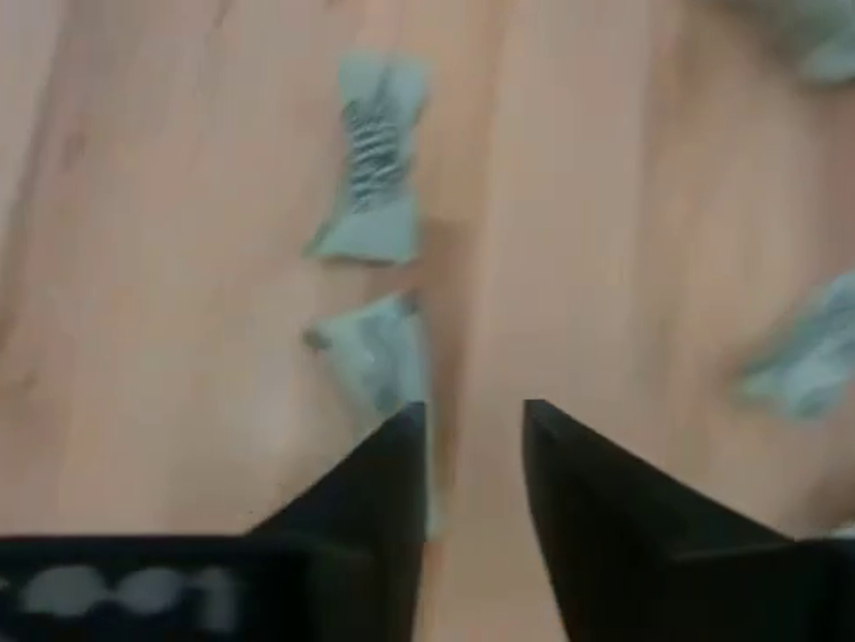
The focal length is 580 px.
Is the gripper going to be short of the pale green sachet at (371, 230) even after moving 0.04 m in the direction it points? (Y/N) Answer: Y
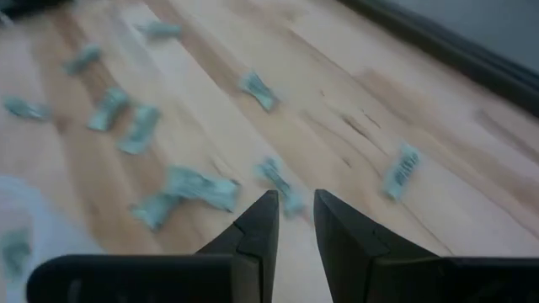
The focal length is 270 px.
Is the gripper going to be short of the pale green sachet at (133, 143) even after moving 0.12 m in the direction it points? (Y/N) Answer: Y
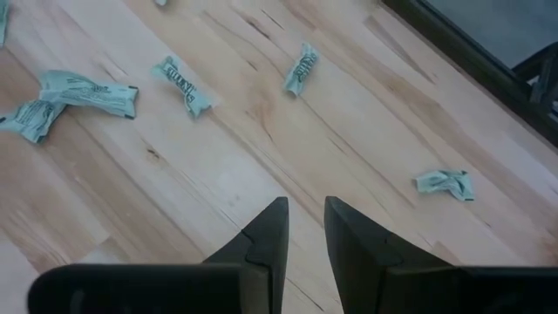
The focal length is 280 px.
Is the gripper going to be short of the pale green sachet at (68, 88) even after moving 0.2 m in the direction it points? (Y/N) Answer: N
